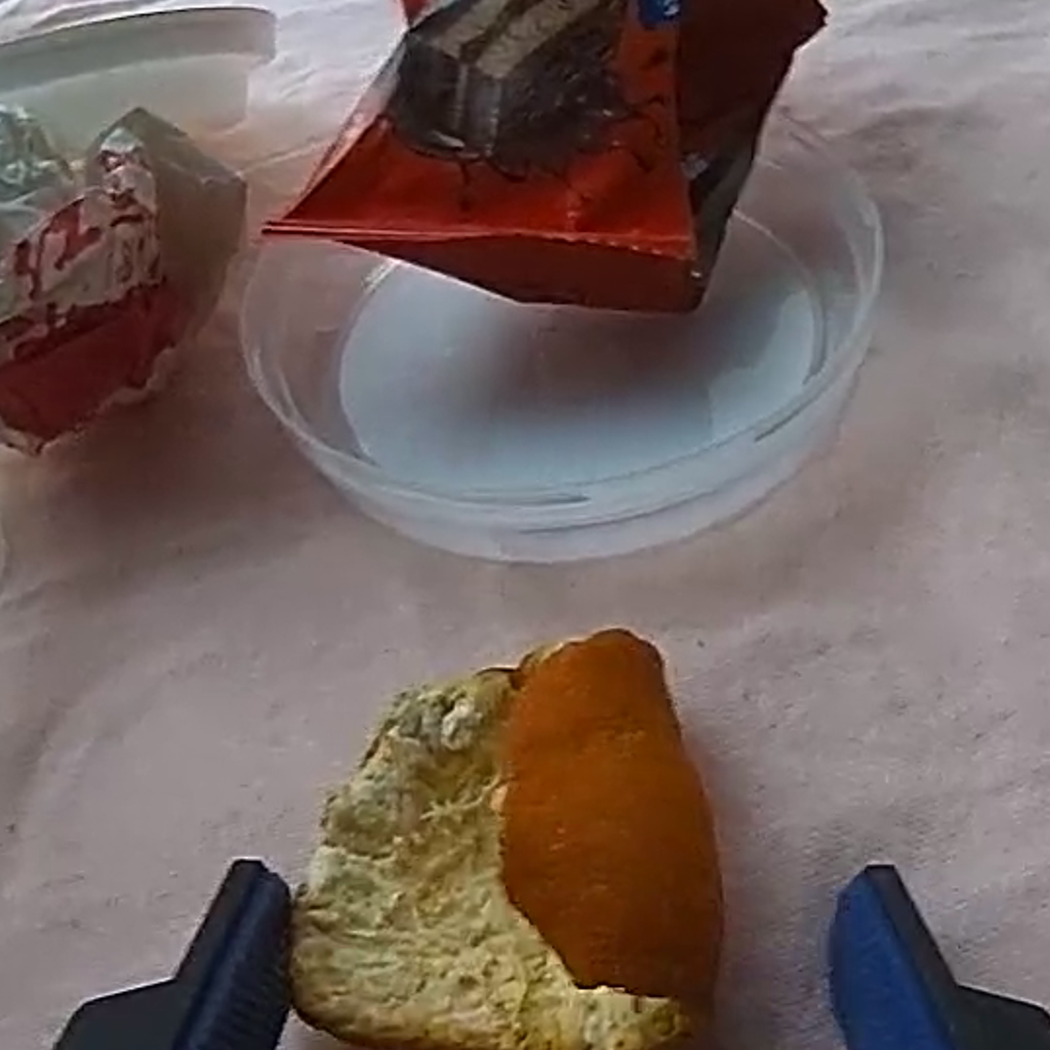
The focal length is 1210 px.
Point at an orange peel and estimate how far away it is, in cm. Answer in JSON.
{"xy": [525, 859], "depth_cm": 11.0}
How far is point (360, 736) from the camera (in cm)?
14.7
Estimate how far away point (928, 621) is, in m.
0.145
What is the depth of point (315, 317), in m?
0.195
